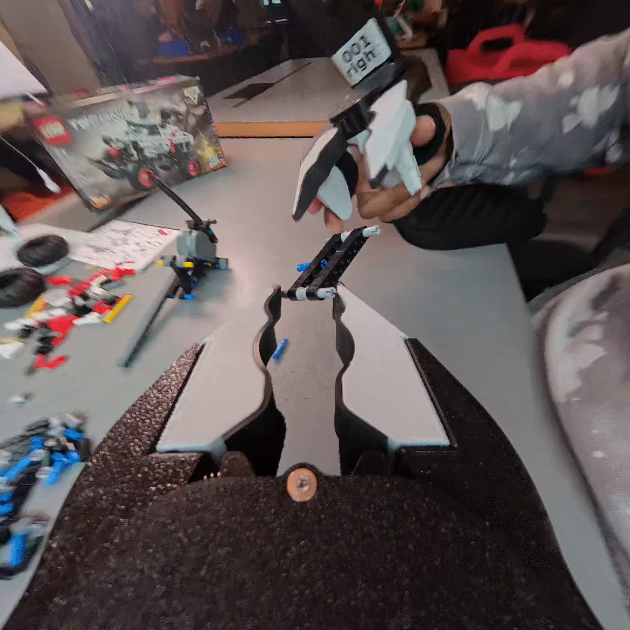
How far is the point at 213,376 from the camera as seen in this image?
0.080 m

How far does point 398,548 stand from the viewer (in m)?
0.044

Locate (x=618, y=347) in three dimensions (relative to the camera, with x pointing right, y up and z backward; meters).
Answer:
(0.197, -0.021, -0.171)

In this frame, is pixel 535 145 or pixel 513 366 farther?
pixel 535 145

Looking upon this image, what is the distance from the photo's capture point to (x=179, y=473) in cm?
5.7

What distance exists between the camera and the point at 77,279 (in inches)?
13.09

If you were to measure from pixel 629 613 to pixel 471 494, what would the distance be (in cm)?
18.5

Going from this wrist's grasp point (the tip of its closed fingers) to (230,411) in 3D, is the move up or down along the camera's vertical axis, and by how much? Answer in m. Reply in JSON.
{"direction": "down", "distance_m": 0.040}

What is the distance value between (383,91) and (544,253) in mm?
370

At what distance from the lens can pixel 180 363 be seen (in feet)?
0.279

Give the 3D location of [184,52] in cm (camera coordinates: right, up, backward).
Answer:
(-109.5, 221.3, -222.4)

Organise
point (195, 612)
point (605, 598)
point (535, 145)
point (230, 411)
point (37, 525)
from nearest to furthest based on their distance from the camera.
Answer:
1. point (195, 612)
2. point (230, 411)
3. point (605, 598)
4. point (37, 525)
5. point (535, 145)

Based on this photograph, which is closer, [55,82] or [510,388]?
[510,388]

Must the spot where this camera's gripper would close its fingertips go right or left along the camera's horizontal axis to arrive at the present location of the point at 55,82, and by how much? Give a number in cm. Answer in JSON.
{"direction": "left", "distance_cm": 242.4}

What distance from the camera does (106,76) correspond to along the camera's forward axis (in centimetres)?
56.6

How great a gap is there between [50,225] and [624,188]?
2.886 metres

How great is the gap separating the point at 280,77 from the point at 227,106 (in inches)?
17.35

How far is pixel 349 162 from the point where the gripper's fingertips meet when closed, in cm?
14.4

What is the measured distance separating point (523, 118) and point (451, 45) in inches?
143.42

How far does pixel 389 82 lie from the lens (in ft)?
0.646

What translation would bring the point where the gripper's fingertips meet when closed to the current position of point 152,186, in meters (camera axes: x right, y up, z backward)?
(-0.301, 0.223, -0.336)

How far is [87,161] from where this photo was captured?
0.414 meters

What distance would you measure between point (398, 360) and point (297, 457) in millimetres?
138

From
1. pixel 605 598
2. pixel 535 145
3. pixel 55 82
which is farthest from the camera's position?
pixel 55 82

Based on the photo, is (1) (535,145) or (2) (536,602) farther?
(1) (535,145)

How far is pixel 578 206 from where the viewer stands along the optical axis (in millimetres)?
1639

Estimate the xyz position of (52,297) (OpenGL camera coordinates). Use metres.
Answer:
(-0.309, 0.021, -0.312)
